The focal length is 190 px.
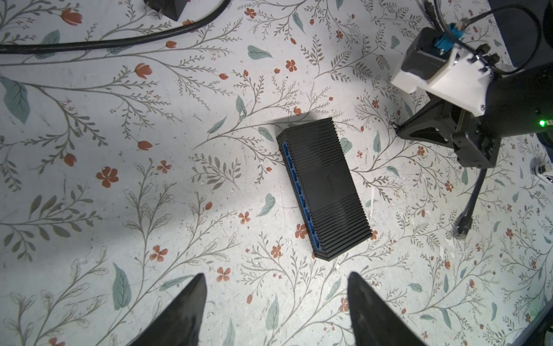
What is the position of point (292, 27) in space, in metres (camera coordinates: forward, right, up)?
(0.272, 0.022, 0.191)

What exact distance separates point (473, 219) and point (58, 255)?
539mm

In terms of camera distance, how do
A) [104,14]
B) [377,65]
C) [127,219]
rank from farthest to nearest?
[377,65] > [104,14] > [127,219]

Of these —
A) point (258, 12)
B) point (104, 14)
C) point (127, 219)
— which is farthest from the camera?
point (258, 12)

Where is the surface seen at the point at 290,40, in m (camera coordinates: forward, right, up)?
(0.267, 0.018, 0.170)

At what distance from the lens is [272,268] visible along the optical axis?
0.209 meters

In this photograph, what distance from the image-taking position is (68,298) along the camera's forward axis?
0.505 ft

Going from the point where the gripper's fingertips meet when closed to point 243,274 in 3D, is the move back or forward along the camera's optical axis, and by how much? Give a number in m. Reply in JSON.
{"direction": "forward", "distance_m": 0.105}

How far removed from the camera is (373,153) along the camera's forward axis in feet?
0.927

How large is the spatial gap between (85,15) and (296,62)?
0.227 m

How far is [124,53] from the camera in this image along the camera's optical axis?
197 millimetres

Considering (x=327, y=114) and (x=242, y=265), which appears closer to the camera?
(x=242, y=265)

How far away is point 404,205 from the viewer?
28.4 centimetres

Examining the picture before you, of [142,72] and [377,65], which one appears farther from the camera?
[377,65]

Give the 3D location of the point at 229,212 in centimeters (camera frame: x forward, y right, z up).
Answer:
(20.5, -4.9, -3.9)

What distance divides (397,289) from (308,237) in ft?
0.472

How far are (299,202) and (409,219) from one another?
0.179 metres

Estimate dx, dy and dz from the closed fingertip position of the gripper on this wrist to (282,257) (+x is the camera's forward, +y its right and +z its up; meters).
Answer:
(0.121, 0.007, -0.036)

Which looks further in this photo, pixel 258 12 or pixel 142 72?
pixel 258 12

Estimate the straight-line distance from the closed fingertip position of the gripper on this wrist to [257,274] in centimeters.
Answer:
12.1

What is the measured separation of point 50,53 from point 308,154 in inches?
10.20

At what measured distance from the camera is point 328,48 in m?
0.287

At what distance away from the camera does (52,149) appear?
16.6 cm

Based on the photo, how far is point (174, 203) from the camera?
7.44 inches

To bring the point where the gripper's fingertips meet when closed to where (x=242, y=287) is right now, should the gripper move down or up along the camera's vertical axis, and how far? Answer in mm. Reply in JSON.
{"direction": "down", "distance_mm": 58}

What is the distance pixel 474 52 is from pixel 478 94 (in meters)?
0.040

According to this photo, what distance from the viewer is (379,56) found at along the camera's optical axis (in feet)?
1.051
